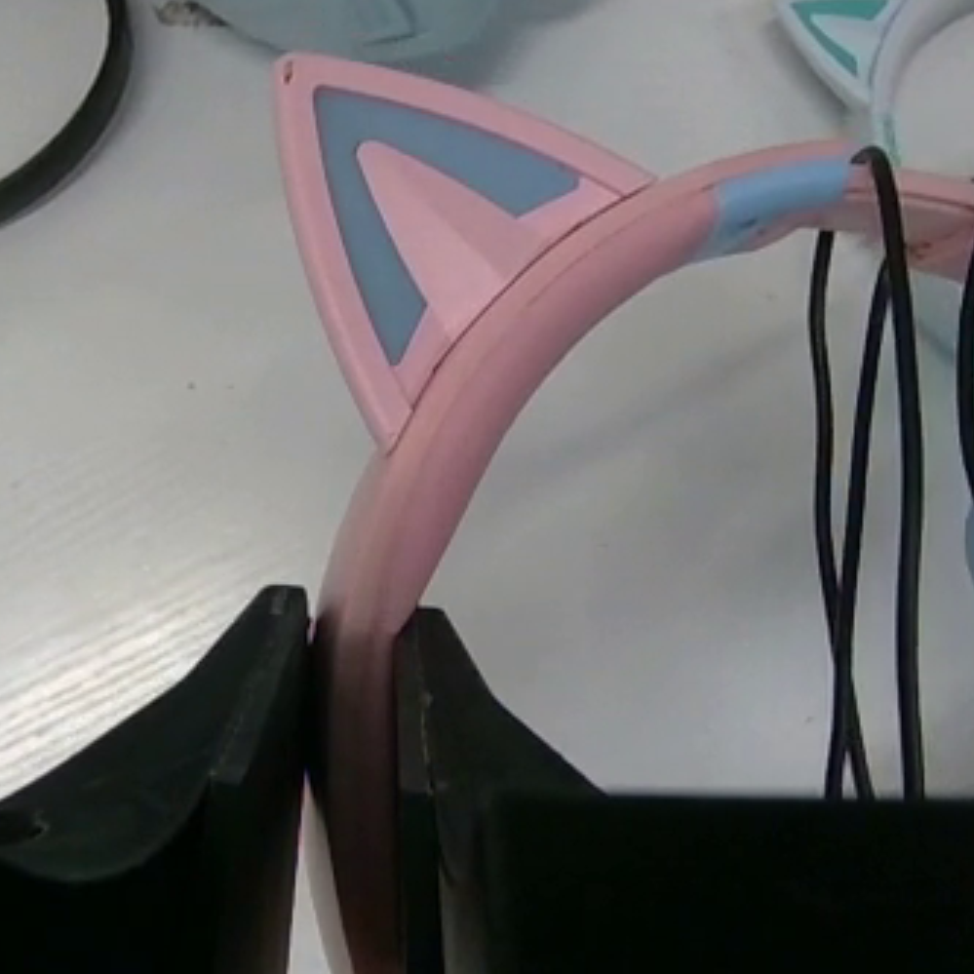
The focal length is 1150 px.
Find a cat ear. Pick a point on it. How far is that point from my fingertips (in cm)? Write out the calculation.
Where the fingertips would meet: pixel (350, 622), depth ≈ 14.9 cm
Cat ear: pixel (428, 188), depth ≈ 14.4 cm
Forward = object depth − fingertip depth = 14.4 − 14.9 = -0.5 cm
Right of the fingertips ≈ 1.0 cm
Down from the fingertips ≈ -5.5 cm
Total distance = √(forward² + right² + down²) = √((-0.5)² + 1.0² + (-5.5)²) = 5.6 cm
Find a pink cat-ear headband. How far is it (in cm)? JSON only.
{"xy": [466, 232], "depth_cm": 14.4}
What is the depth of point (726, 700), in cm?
39.2
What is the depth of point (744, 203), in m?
0.15
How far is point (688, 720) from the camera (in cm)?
39.1
